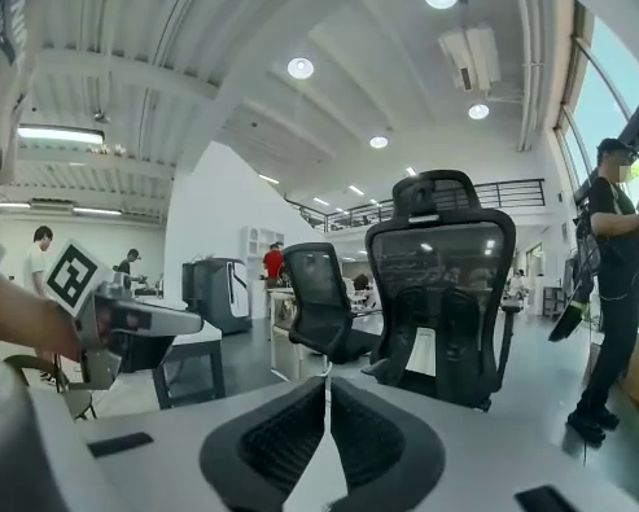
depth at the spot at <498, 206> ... 158.5in
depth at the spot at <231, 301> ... 98.8in
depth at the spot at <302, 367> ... 63.5in
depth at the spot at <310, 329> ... 43.3in
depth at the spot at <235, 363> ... 62.3in
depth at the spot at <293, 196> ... 282.5in
